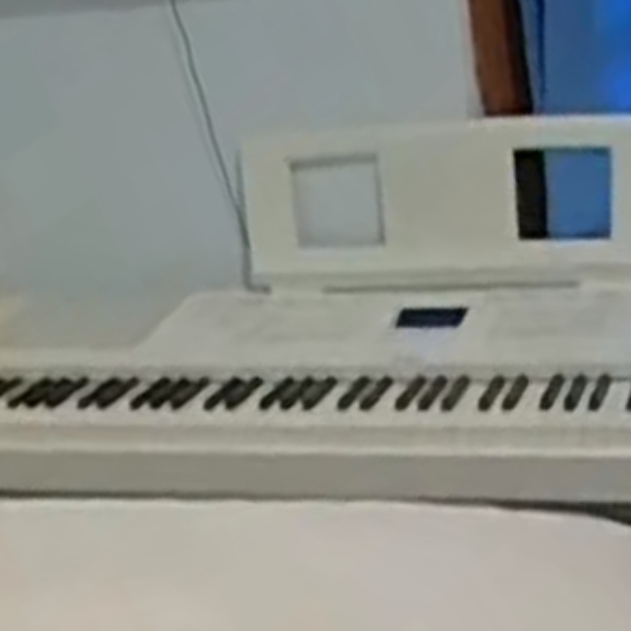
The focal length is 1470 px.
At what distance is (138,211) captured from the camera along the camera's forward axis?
2.052m

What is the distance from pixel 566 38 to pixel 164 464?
700mm

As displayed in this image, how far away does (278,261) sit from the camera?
1967 millimetres

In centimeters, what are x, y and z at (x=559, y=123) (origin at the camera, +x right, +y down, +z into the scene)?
(30.4, -23.9, 180.9)

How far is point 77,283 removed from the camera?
2.113 m

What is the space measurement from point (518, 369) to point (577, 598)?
3.081 ft

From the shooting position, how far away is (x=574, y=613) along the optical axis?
75.0 cm

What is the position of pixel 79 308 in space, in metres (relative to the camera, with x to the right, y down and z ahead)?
(-0.337, -0.011, 2.124)

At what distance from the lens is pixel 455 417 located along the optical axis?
62.66 inches

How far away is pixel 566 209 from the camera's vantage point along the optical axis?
72.22 inches

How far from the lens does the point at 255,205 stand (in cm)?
196.4

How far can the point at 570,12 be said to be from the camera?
1.751 meters

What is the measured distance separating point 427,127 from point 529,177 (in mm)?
148

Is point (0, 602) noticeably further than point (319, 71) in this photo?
No

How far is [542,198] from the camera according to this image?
1.840 meters

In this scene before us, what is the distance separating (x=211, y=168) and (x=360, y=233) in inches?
8.93

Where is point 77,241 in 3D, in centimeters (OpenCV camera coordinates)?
(-33.5, -10.6, 209.4)

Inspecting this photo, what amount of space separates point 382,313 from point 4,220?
0.613m

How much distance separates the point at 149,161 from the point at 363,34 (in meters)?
0.362
